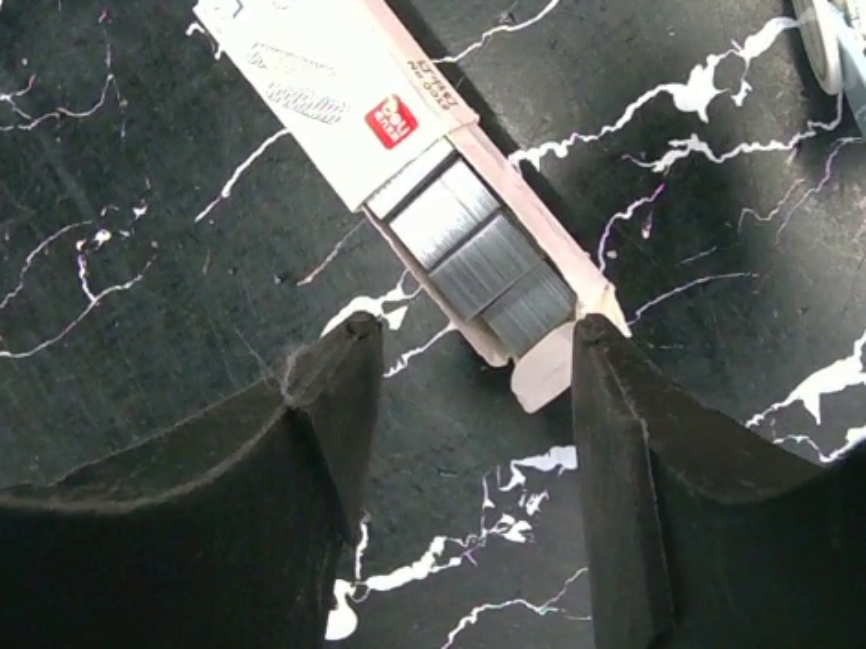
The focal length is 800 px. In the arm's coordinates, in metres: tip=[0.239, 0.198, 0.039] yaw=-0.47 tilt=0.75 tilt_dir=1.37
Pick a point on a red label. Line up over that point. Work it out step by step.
Red label: at (389, 118)
Spot straight below the gripper: (491, 311)
Error right in the image ≈ -0.018 m
Error up in the image ≈ 0.039 m
Image right, in the arm's axes = (cos(yaw), sin(yaw)) = (cos(-0.47), sin(-0.47)) = (0.892, -0.453)
Image up, in the arm's axes = (-sin(yaw), cos(yaw)) = (0.453, 0.892)
Move = error right × image right + error up × image up = -0.018 × (0.892, -0.453) + 0.039 × (0.453, 0.892) = (0.002, 0.043) m
Goal = tip + move = (0.239, 0.198) + (0.002, 0.043) = (0.241, 0.241) m
Length of the move = √(0.002² + 0.043²) = 0.043 m
Lined up before moving (within 0.02 m)? 0.043 ≥ 0.02, so no
